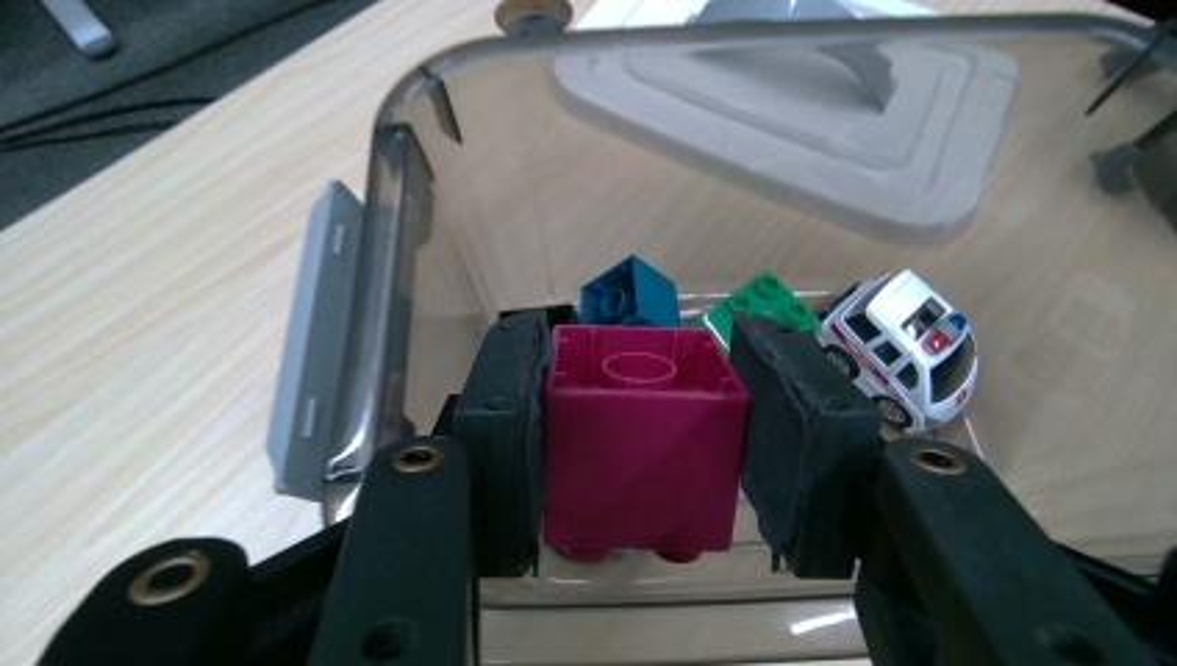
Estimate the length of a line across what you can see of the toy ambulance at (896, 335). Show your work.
Real size ≈ 6.3 cm
Opposite edges: (855, 290), (963, 409)
Size in the image = sqrt((963 - 855)^2 + (409 - 290)^2) = 161 px
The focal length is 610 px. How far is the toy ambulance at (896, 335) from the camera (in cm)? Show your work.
Depth = focal length * real size / size in the image = 610 * 6.3 / 161 = 23.9 cm
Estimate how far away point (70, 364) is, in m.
0.27
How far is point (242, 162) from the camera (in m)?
0.33
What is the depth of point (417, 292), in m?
0.16
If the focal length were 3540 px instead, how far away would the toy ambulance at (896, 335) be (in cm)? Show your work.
Depth = focal length * real size / size in the image = 3540 * 6.3 / 161 = 138.5 cm
